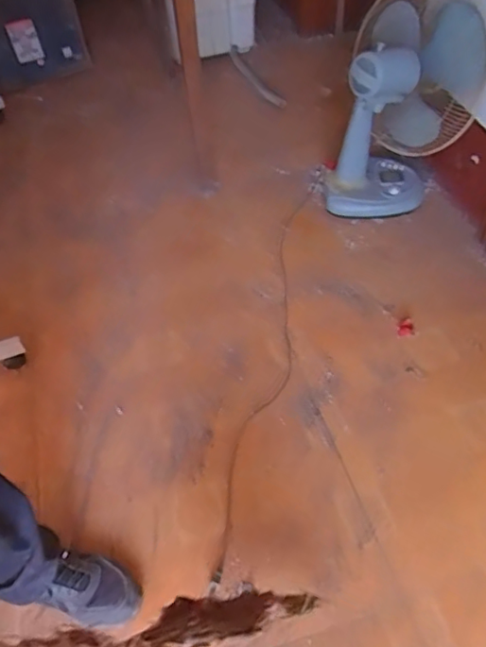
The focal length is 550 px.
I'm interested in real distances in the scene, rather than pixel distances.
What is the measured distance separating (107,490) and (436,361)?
751 mm

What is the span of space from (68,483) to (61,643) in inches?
24.23

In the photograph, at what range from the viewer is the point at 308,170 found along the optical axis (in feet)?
5.490

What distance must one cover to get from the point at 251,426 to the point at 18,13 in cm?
168.9

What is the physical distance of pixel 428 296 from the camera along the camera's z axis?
1.345 meters

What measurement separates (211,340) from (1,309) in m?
0.537

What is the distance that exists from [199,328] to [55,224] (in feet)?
1.836

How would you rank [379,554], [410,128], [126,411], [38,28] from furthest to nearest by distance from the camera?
[38,28] → [410,128] → [126,411] → [379,554]

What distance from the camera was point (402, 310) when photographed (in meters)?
1.322

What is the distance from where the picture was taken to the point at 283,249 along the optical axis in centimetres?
146.0

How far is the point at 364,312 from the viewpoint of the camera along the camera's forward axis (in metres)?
1.334

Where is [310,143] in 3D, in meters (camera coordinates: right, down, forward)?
(0.220, -0.592, 1.782)

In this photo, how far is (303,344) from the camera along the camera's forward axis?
4.168ft

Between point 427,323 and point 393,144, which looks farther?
point 393,144

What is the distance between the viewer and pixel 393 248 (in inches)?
57.02

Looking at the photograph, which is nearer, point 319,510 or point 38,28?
point 319,510

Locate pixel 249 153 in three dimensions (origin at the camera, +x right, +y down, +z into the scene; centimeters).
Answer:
(2.0, -57.9, 184.8)

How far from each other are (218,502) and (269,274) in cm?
59.5

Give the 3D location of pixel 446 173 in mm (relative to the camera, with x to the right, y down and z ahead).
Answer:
(555, -412, 1496)

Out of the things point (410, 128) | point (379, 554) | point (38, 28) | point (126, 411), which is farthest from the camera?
point (38, 28)

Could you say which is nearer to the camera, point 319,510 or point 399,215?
point 319,510

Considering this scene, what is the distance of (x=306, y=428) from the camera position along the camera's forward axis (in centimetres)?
115.2

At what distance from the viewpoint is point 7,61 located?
1953mm
